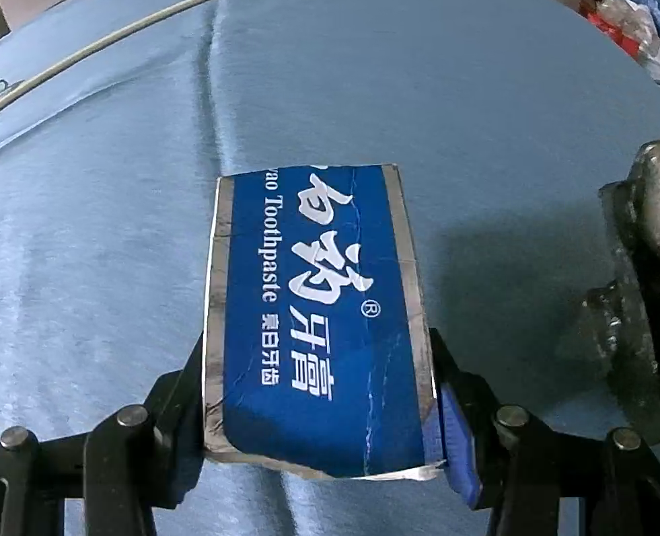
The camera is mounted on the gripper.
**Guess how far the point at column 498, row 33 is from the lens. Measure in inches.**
12.0 in.

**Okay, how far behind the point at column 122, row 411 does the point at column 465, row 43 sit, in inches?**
8.5 in.

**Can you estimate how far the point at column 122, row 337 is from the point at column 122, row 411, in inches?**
4.3 in.

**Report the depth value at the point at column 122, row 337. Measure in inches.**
6.9 in.

